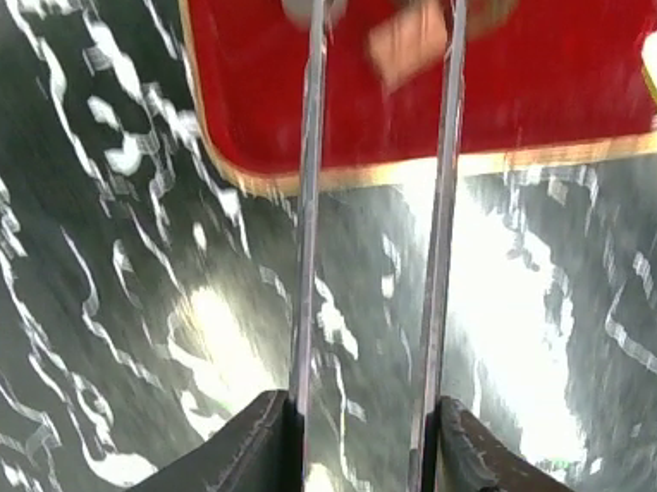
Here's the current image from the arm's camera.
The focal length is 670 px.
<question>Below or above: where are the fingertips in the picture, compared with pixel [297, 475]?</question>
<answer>above</answer>
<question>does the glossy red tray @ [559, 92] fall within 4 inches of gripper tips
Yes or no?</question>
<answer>no</answer>
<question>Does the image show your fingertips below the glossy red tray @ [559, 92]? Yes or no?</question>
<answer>yes</answer>
